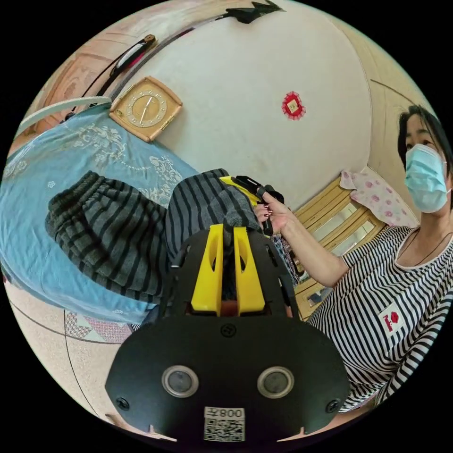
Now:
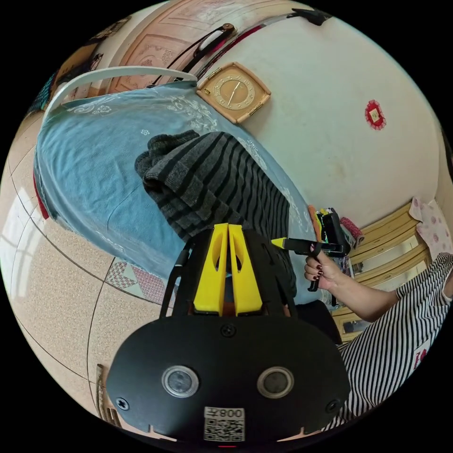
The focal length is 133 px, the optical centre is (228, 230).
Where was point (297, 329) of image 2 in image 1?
on the gripper
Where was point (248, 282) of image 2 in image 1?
moved
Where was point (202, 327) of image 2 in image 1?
on the gripper
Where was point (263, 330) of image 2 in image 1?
on the gripper
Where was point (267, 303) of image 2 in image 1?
on the gripper
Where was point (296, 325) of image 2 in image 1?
on the gripper
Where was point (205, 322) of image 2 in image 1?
on the gripper
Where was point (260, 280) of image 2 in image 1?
on the gripper
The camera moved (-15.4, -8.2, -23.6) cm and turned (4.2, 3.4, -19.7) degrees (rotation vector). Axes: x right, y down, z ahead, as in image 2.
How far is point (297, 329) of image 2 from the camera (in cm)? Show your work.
Match in image 1: it moves with the camera, so can't triangulate
Estimated depth ≈ 4.5 cm
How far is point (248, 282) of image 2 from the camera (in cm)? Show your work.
Match in image 1: it moved, so can't triangulate
Estimated depth ≈ 7.3 cm
